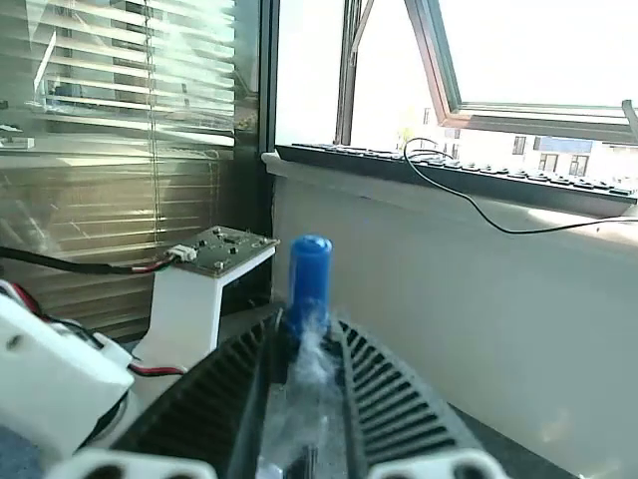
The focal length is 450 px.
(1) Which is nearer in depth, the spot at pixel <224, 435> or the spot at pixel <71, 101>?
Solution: The spot at pixel <224, 435>.
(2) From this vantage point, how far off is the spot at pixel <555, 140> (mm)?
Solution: ~866 millimeters.
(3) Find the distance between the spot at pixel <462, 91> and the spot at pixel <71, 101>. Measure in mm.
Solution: ~755 millimeters.
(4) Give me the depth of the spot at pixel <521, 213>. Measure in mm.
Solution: ~418 millimeters.
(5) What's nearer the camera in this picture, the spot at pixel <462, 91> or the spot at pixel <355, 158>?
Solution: The spot at pixel <355, 158>.
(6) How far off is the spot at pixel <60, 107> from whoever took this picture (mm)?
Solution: ~568 millimeters.
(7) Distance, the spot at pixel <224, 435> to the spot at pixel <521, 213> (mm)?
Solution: ~393 millimeters.
